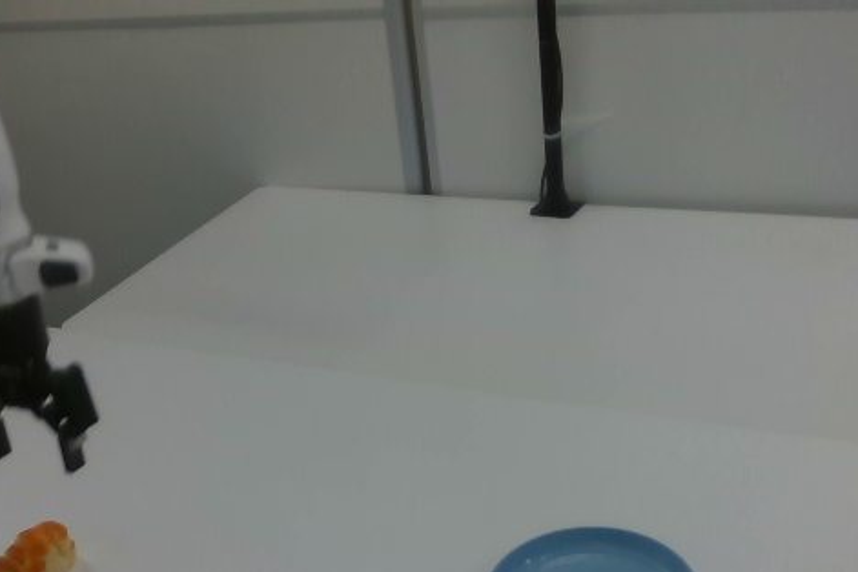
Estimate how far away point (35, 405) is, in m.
0.991
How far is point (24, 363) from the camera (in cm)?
98.1
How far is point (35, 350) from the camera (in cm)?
97.7
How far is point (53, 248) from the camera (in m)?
0.964
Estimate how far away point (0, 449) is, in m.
1.065
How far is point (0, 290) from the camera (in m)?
0.933
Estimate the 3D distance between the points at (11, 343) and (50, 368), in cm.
4.4
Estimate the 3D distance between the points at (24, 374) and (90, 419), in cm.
6.9
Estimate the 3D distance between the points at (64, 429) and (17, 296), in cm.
12.8
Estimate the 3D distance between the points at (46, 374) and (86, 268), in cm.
10.3
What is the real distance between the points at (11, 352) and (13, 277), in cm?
6.8
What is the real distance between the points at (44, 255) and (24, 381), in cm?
12.0
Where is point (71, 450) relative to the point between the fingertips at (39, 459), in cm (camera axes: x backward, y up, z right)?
3.8, 0.9, 4.2
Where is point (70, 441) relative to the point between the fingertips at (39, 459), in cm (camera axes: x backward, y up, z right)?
4.3, 1.8, 4.2
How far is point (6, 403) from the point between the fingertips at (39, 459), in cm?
6.6
